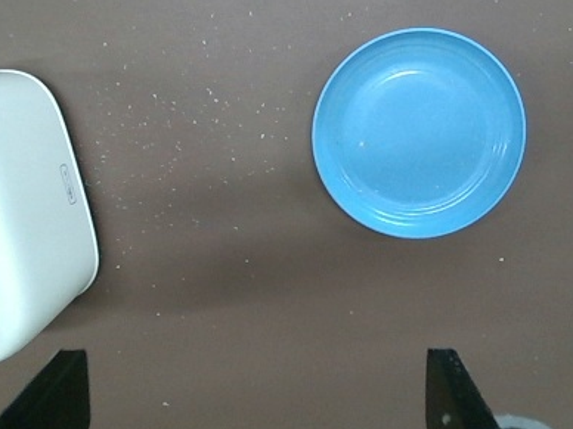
Please say if the blue plate at (420, 124) is on the left or right of the tool. Right
Is the blue plate at (420, 124) higher or lower than the gripper's aim point in the wrist camera, and by what distance? Roughly is fine. Write numbers in words. Up by two inches
Would the blue plate at (420, 124) remain out ahead of the end effector after it moves 20 inches forward? (yes/no) No
